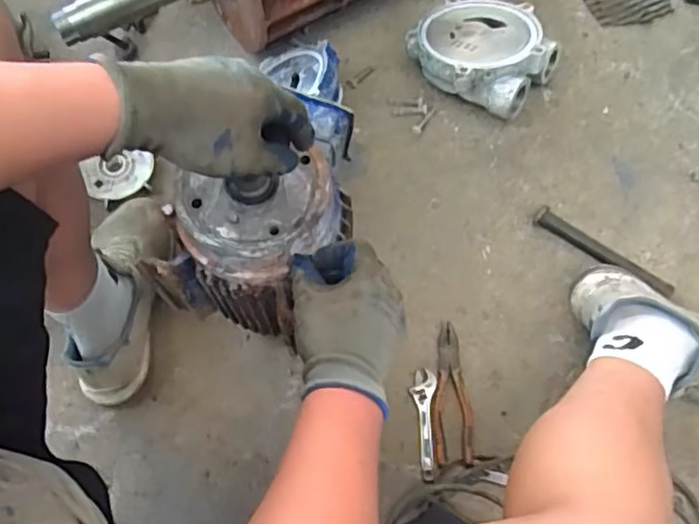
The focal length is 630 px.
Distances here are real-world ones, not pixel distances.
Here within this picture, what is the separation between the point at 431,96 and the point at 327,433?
0.751 meters

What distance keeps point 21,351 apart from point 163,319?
0.436 metres

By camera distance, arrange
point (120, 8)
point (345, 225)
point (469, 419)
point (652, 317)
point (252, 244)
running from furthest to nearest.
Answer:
point (120, 8)
point (469, 419)
point (652, 317)
point (345, 225)
point (252, 244)

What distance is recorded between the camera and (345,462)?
0.431 m

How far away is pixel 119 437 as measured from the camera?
865 millimetres

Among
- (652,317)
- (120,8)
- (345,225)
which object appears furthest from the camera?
(120,8)

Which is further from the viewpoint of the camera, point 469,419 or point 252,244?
point 469,419

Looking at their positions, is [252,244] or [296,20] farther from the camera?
[296,20]

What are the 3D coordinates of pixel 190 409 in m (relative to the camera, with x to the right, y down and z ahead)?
(-0.218, 0.202, 0.863)

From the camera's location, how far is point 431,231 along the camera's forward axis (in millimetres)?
974

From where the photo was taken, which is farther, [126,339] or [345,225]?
[126,339]

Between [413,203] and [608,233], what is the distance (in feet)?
0.994

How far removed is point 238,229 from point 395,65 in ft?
2.062

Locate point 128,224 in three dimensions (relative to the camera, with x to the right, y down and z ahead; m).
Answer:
(-0.323, -0.055, 0.920)

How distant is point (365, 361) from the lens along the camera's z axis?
0.492 meters

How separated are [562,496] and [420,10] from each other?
92.0cm

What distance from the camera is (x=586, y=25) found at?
112.8cm

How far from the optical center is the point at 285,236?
56.3 cm

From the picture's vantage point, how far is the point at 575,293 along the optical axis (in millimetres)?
876

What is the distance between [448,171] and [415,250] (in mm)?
154

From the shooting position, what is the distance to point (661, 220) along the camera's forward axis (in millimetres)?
976

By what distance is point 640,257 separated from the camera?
0.957m

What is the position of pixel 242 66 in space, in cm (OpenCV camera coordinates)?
(-7.8, -14.1, 45.4)
